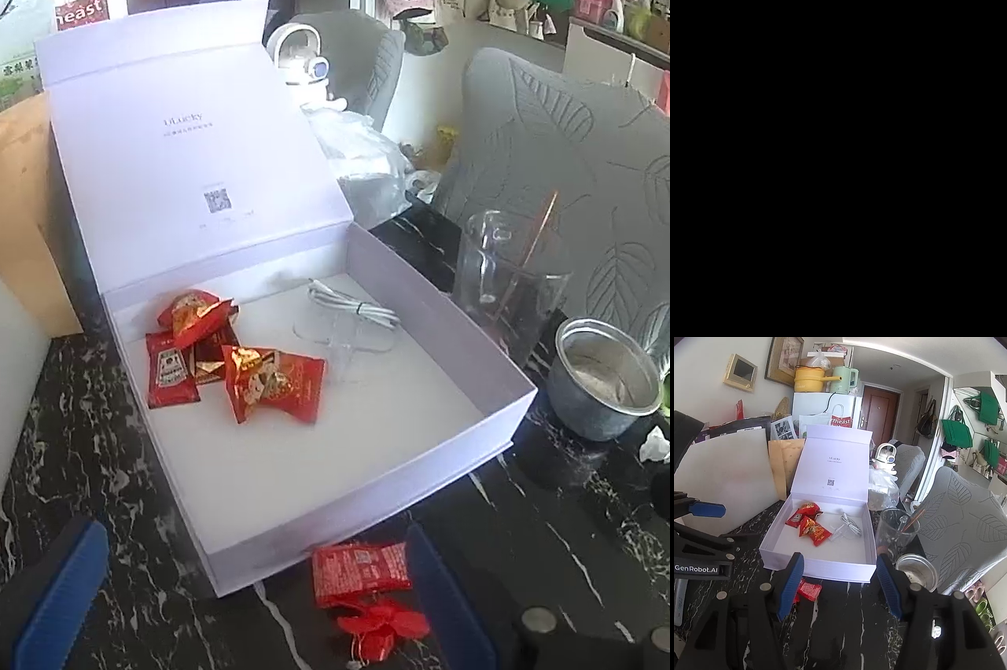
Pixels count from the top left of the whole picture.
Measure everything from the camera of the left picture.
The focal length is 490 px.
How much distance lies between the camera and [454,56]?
209.1cm

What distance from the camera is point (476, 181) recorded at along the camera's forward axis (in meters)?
0.632

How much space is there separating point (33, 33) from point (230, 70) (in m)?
0.402

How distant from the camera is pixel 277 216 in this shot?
395mm

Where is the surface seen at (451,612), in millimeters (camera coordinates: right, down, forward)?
(25, 53, 81)

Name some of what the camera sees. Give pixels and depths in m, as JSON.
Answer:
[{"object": "box", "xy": [352, 504], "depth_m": 0.240}]

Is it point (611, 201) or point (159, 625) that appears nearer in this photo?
point (159, 625)

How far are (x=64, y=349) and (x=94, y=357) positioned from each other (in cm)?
3.4

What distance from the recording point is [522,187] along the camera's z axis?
58.7 cm

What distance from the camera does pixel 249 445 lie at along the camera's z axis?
0.308 metres

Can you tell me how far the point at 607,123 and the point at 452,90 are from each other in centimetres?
201.5

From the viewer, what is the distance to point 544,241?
34.7 centimetres

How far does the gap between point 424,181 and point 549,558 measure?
207.3 centimetres

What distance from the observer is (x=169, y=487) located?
282 mm

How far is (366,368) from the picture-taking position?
36.7 centimetres

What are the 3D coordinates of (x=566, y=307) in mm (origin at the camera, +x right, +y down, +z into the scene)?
(290, -40, 553)

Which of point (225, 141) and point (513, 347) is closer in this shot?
point (513, 347)
